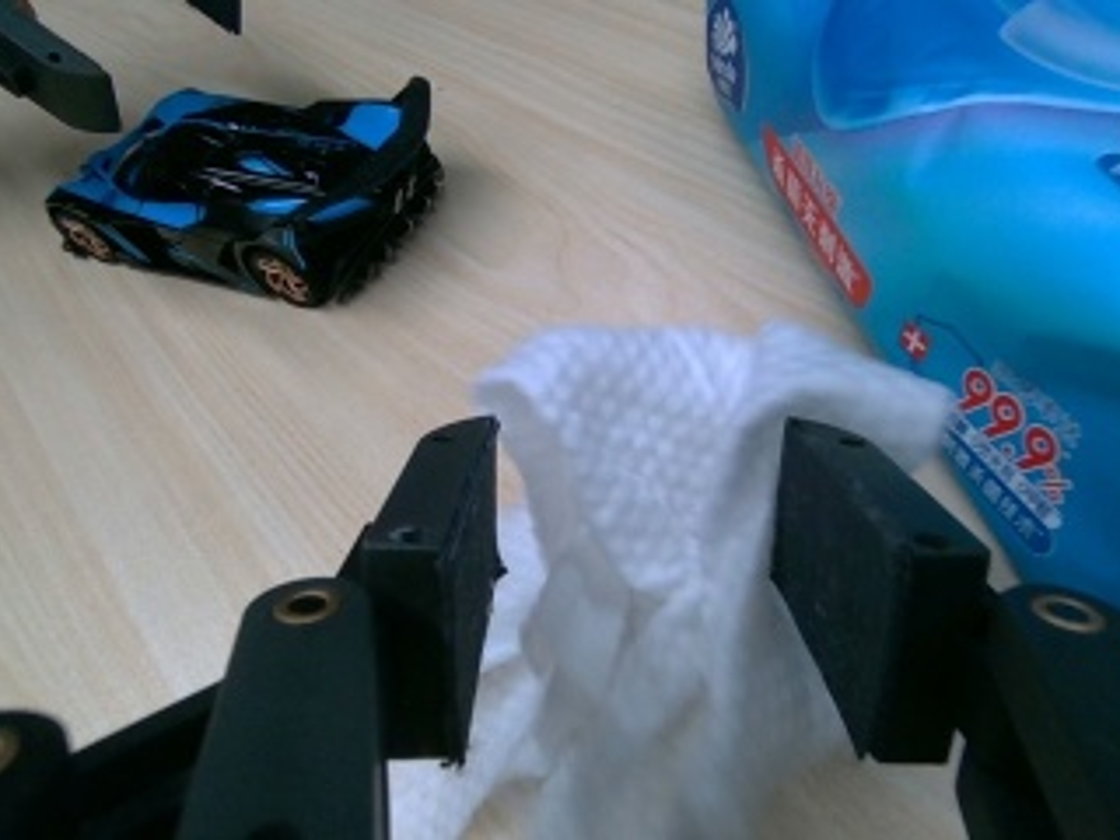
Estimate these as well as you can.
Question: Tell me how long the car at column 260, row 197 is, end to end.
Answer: Somewhere around 12.8 cm.

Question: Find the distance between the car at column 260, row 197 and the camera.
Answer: 21.4 cm from the camera.

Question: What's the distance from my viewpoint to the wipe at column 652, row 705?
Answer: It's 9.9 cm away.

